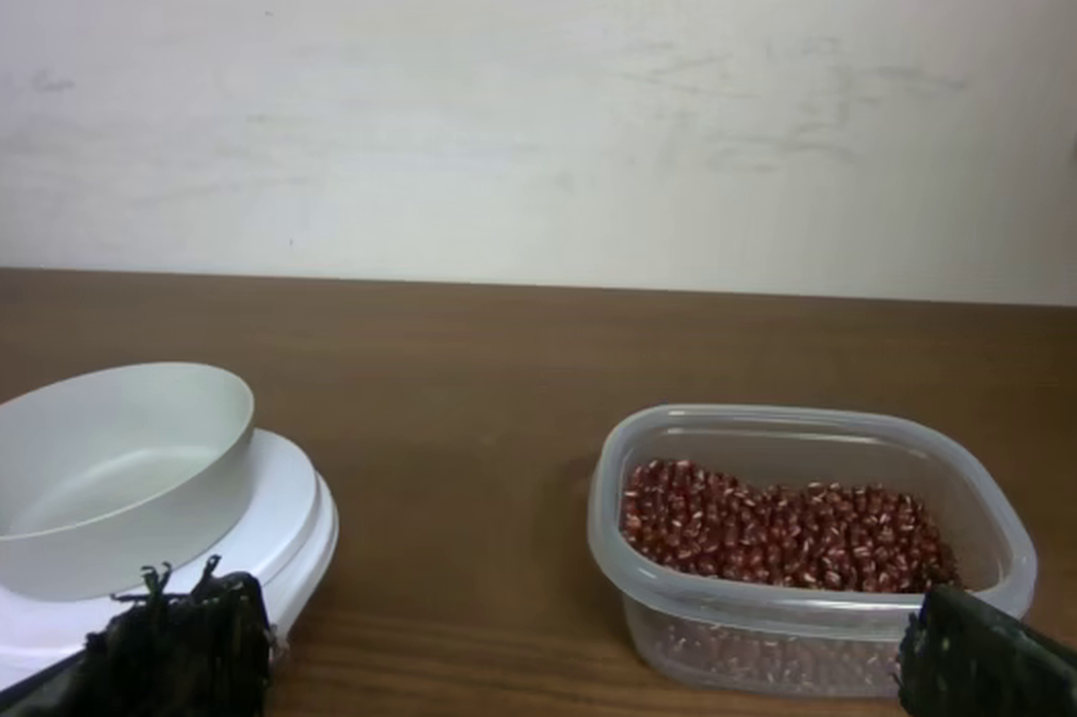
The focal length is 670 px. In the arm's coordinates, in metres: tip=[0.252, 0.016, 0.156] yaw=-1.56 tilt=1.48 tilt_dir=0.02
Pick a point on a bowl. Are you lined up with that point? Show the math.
Bowl: pixel (97, 471)
Going straight down, the gripper lands: below the image
Error right in the image ≈ -0.244 m
Error up in the image ≈ 0.186 m
Image right, in the arm's axes = (cos(yaw), sin(yaw)) = (cos(-1.56), sin(-1.56)) = (0.011, -1.000)
Image up, in the arm's axes = (-sin(yaw), cos(yaw)) = (1.000, 0.011)
Move = error right · image right + error up · image up = -0.244 · (0.011, -1.000) + 0.186 · (1.000, 0.011) = (0.183, 0.246) m
Goal = tip + move = (0.252, 0.016) + (0.183, 0.246) = (0.435, 0.262) m
Length of the move = √(0.183² + 0.246²) = 0.307 m
Lined up (within 0.02 m)? 0.307 ≥ 0.02, so no
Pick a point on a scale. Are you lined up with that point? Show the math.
Scale: pixel (15, 633)
Going straight down, the gripper lands: below the image
Error right in the image ≈ -0.219 m
Error up in the image ≈ 0.099 m
Image right, in the arm's axes = (cos(yaw), sin(yaw)) = (cos(-1.56), sin(-1.56)) = (0.011, -1.000)
Image up, in the arm's axes = (-sin(yaw), cos(yaw)) = (1.000, 0.011)
Move = error right · image right + error up · image up = -0.219 · (0.011, -1.000) + 0.099 · (1.000, 0.011) = (0.097, 0.220) m
Goal = tip + move = (0.252, 0.016) + (0.097, 0.220) = (0.349, 0.236) m
Length of the move = √(0.097² + 0.220²) = 0.240 m
Lined up (within 0.02 m)? 0.240 ≥ 0.02, so no
